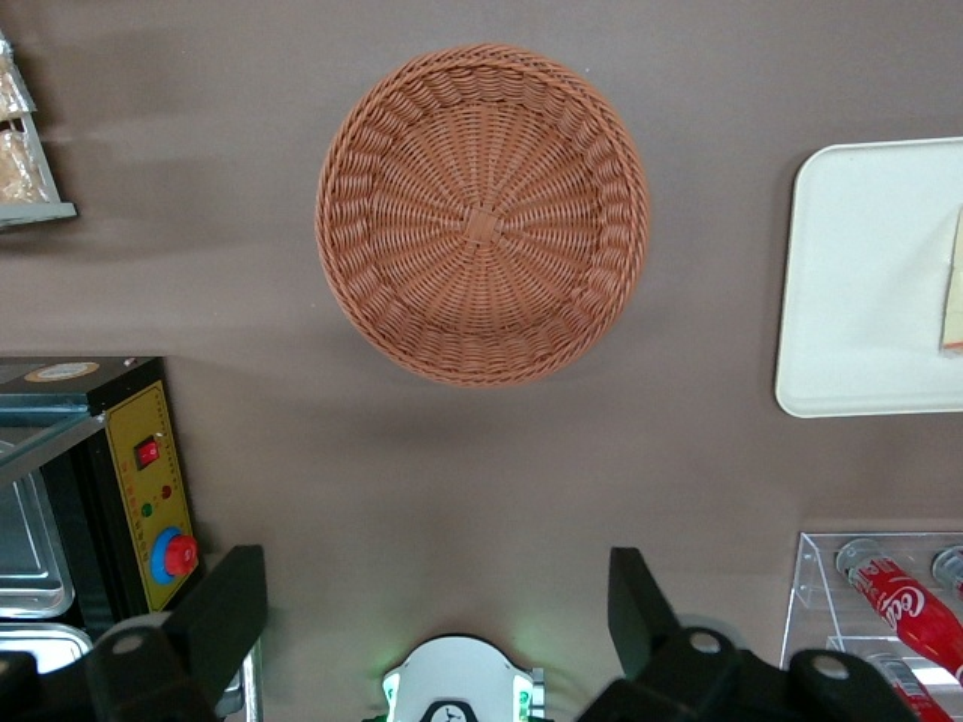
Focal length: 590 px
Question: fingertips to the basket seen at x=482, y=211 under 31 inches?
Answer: yes

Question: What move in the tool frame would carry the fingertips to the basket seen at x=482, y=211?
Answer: 0.4 inches right; 5.3 inches up; 16.3 inches forward

